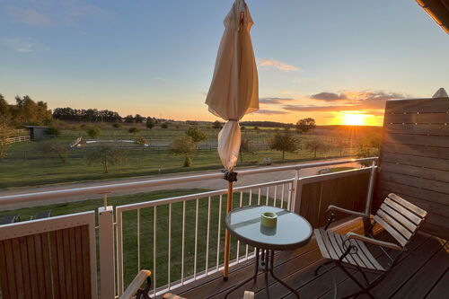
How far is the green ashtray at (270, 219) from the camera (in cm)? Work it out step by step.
Edges: (260, 219), (277, 219)
Physical size ≈ 13.6 cm
Size in pixels = 277 - 260 = 17 px
Focal length ≈ 220 px
Distance from the camera = focal length · physical size / size in pixels = 220 · 13.6 / 17 = 176.0 cm
